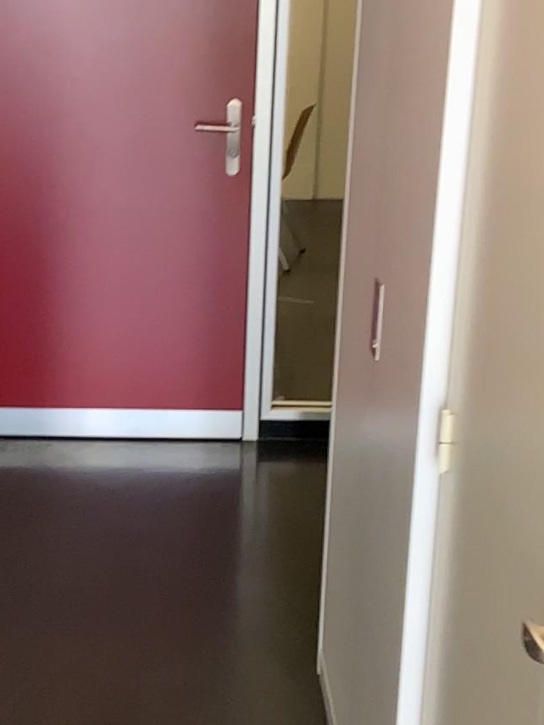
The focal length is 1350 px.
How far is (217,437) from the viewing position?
4.45m

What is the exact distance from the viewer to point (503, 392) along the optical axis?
1.63 meters

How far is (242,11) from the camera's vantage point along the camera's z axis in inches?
162

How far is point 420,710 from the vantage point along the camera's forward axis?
2.00m

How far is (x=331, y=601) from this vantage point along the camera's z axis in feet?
8.60

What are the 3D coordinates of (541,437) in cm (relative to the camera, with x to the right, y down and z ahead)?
(28, 8, 147)

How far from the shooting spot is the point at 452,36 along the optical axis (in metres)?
1.75

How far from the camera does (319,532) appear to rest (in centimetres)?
320

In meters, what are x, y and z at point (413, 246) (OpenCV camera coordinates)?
(0.24, -0.20, 2.32)

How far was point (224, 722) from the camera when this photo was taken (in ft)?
9.36

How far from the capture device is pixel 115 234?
429 centimetres
